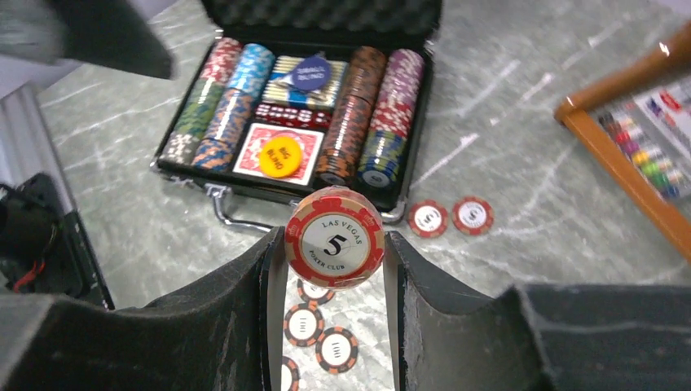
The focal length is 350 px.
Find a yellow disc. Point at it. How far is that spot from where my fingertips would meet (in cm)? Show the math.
Where the fingertips would meet: at (338, 238), depth ≈ 14.9 cm
Yellow disc: at (281, 152), depth ≈ 38.1 cm
Forward = object depth − fingertip depth = 38.1 − 14.9 = 23.2 cm
Right of the fingertips ≈ -7.0 cm
Down from the fingertips ≈ -6.3 cm
Straight-line distance = √(forward² + right² + down²) = √(23.2² + (-7.0)² + (-6.3)²) = 25.0 cm
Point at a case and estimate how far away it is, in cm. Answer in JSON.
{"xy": [301, 28], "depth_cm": 43.8}
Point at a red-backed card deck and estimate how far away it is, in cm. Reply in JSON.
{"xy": [262, 132], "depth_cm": 40.8}
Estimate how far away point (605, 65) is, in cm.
39.1
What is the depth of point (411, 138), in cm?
36.6
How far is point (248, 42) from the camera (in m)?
0.449
